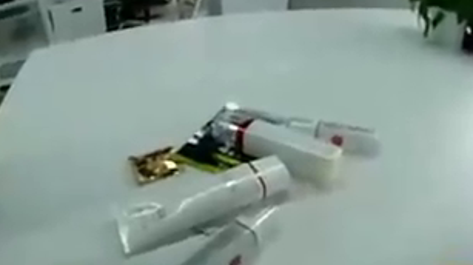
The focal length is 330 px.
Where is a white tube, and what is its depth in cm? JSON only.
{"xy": [177, 207], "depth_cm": 33.1}
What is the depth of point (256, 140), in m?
0.40
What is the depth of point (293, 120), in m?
0.48
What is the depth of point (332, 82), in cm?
64.2
